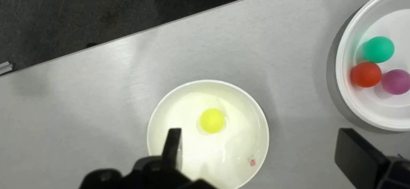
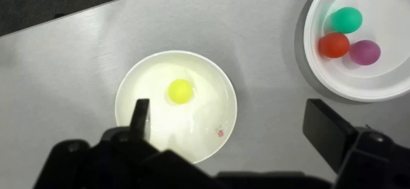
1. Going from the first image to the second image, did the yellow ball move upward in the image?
yes
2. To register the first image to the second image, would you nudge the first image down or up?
up
